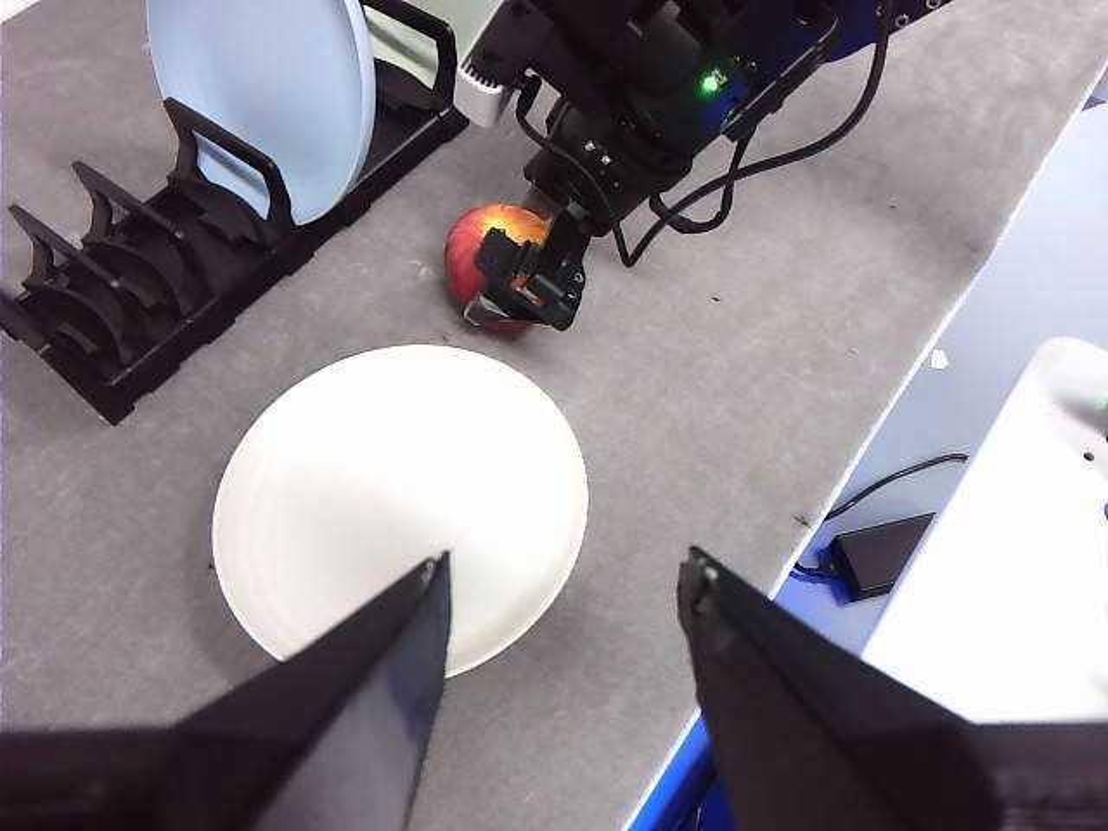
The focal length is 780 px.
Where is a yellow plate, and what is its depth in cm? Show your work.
Pixel: (400, 502)
Edges: (218, 488), (586, 525)
Apparent span = √((586 - 218)² + (525 - 488)²) = 370 px
True span ≈ 20.4 cm
Depth = focal length · true span / apparent span = 780 · 20.4 / 370 = 43.0 cm
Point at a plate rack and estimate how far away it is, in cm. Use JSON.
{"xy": [158, 295], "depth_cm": 49.5}
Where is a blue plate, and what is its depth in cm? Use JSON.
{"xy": [262, 89], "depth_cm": 51.1}
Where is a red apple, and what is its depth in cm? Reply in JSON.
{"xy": [464, 257], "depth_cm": 47.0}
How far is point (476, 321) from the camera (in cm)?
50.6
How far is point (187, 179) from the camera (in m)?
0.53
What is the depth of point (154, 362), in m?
0.48
